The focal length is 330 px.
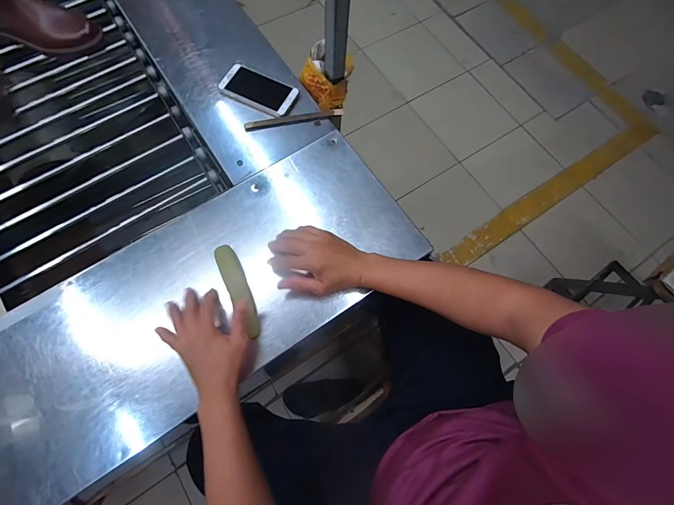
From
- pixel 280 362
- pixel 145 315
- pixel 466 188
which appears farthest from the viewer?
pixel 466 188

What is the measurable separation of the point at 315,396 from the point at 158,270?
2.746 feet

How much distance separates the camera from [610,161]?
1.478 meters

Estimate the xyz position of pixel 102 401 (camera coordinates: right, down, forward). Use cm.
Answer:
(-34.8, 22.1, 49.6)

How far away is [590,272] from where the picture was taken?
1403mm

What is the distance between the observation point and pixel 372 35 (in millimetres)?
1700

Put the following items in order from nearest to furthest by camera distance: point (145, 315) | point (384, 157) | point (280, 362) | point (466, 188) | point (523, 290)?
point (523, 290)
point (145, 315)
point (280, 362)
point (466, 188)
point (384, 157)

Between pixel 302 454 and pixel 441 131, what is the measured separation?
1.403 m

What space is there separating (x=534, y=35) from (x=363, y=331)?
168.2 cm

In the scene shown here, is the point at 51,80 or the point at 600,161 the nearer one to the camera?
the point at 51,80

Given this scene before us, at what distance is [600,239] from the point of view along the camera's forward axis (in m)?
1.433

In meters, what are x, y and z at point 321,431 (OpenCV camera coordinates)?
(-0.031, 0.351, 0.655)

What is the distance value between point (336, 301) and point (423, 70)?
1.602 m

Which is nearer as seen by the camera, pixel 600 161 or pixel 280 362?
pixel 280 362

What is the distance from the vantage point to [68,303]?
1.762ft

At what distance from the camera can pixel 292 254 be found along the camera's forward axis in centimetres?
51.6

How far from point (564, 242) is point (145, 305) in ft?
5.194

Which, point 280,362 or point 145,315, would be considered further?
point 280,362

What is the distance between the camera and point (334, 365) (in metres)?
1.224

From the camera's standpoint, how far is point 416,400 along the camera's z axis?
622 mm

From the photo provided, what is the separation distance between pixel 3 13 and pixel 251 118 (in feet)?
1.749

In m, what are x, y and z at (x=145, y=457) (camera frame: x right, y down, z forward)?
(-0.600, 0.645, 1.050)

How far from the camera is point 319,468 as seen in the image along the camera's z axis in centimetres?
62.0
